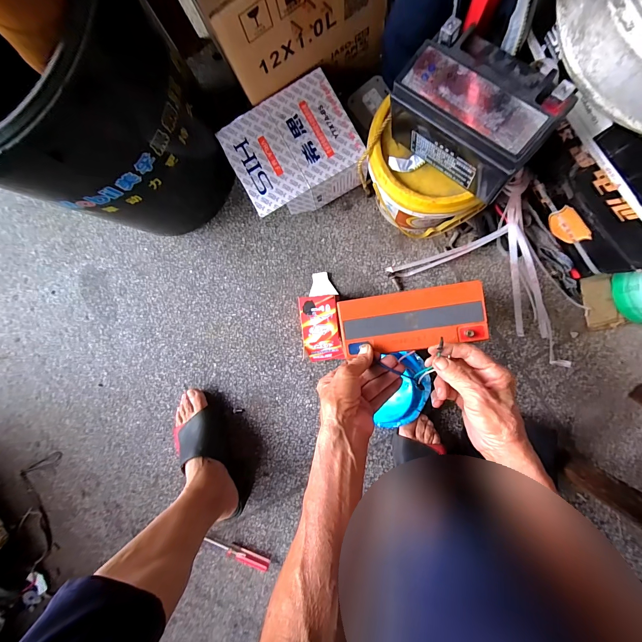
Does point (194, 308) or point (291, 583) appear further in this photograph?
point (194, 308)

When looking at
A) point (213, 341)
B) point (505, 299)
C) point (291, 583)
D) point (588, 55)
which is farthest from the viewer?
point (213, 341)

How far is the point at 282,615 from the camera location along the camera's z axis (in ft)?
0.749

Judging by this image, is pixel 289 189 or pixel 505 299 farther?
pixel 505 299

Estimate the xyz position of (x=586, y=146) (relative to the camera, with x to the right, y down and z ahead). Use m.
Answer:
(0.299, -0.197, 0.351)

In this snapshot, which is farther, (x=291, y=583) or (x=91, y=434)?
(x=91, y=434)

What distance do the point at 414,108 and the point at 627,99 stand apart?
176 millimetres

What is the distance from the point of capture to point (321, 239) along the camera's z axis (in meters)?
0.565

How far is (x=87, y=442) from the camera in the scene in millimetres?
618

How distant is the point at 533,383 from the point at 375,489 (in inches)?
13.10

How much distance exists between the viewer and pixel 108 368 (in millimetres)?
613

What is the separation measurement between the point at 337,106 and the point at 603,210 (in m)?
0.381

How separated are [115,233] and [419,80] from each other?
596mm

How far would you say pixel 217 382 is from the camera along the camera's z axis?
592mm

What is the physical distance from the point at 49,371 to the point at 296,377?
0.494 m

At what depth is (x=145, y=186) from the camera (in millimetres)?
416

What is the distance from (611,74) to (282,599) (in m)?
0.502

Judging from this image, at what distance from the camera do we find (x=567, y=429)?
529 millimetres

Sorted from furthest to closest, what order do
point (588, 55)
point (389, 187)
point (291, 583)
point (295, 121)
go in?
point (295, 121), point (389, 187), point (588, 55), point (291, 583)

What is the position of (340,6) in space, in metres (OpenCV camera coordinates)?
(0.025, -0.410, 0.405)

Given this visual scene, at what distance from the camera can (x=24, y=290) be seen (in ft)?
2.079

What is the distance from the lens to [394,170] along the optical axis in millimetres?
388

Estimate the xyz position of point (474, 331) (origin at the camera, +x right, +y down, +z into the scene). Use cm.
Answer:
(18.7, 1.3, 37.9)
